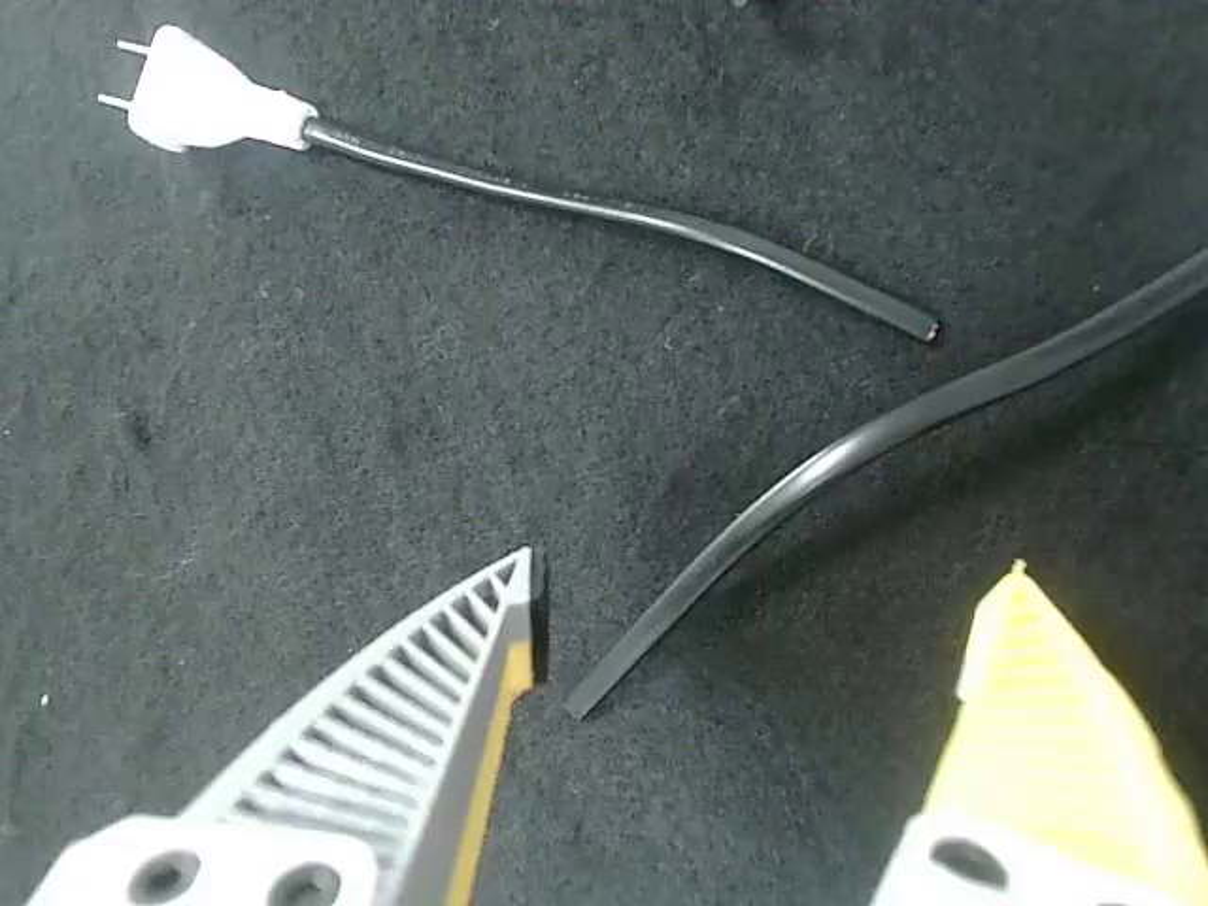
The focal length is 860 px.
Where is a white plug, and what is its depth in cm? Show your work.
Position in the image: (195, 102)
Edges: (180, 151), (231, 63)
Apparent size = √((231 - 180)² + (151 - 63)²) = 102 px
Physical size ≈ 2.2 cm
Depth = focal length × physical size / apparent size = 860 × 2.2 / 102 = 18.5 cm
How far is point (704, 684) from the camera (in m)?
0.144
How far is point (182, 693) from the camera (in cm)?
17.7
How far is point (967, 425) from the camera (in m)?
0.135
